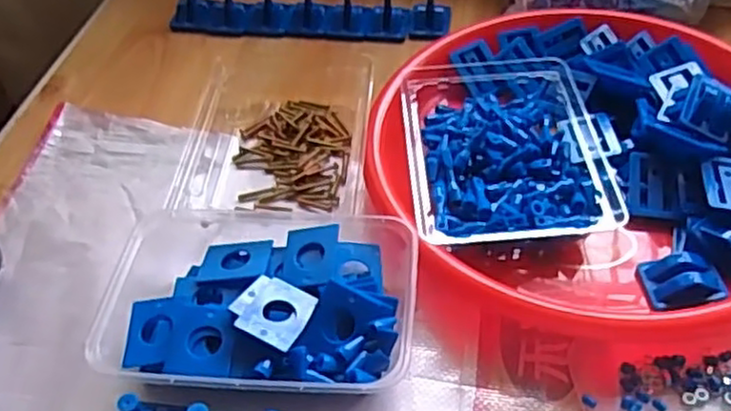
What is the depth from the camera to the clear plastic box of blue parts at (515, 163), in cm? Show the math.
Opposite edges: (407, 169), (614, 169)
Actual span across the view ≈ 14.2 cm
Span in pixels = 614 − 407 = 207 px
Focal length ≈ 710 px
Depth = focal length × actual span ÷ span in pixels = 710 × 14.2 ÷ 207 = 48.7 cm
